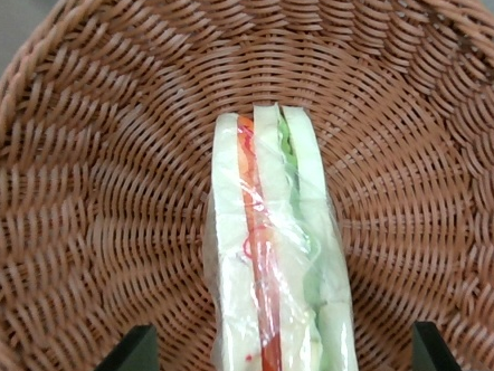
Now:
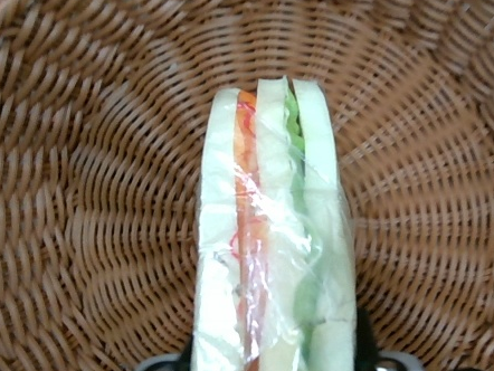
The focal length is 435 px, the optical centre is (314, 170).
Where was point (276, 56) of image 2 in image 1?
[270, 81]
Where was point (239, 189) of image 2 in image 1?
[247, 201]
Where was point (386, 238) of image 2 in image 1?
[367, 236]
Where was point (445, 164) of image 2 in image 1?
[417, 172]
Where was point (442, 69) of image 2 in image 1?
[413, 90]
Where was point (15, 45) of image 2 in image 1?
[47, 78]
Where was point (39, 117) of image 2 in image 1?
[65, 138]
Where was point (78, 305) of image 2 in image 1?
[99, 301]
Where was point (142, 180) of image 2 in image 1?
[155, 191]
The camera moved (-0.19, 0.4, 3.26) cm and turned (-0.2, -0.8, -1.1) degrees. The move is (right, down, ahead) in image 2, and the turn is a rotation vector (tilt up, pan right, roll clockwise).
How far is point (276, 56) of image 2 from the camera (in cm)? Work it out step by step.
Same point in image 1: (270, 81)
Lens distortion: small
Corrected for the turn = (270, 81) rotated by (0.2, 0.8, 1.1) degrees = (278, 79)
Parallax in y = 79 - 56 = 23 px
Pixels from centre = 79 - 170 = -91 px
Depth = (focal length · move down - pixels from centre · move ahead) / parallax = (435 · 0.4 - (-91) · 3.26) / 23 = (174 - (-296.66)) / 23 = 470.66 / 23 = 20.5 cm
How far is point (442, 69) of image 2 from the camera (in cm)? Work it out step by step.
Same point in image 1: (413, 90)
Lens distortion: small
Corrected for the turn = (413, 90) rotated by (0.2, 0.8, 1.1) degrees = (421, 90)
Parallax in x = 421 - 442 = -21 px
Pixels from centre = 421 - 314 = 107 px
Depth = (focal length · move right - pixels from centre · move ahead) / parallax = (435 · (-0.19) - 107 · 3.26) / (-21) = (-82.65 - 348.82) / (-21) = -431.47 / (-21) = 20.5 cm
